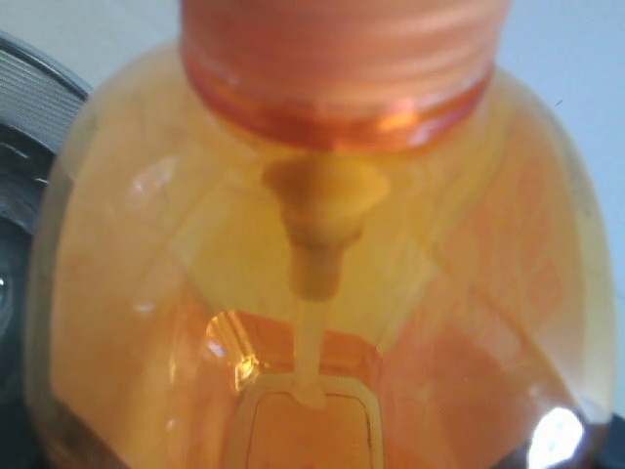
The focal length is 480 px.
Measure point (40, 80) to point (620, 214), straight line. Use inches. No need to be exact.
around 15 inches
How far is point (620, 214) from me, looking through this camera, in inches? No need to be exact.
around 14 inches
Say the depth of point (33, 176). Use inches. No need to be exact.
around 7 inches
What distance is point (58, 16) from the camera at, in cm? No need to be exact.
around 30 centimeters
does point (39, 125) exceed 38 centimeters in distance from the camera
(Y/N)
N
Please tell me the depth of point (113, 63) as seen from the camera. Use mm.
around 304 millimeters
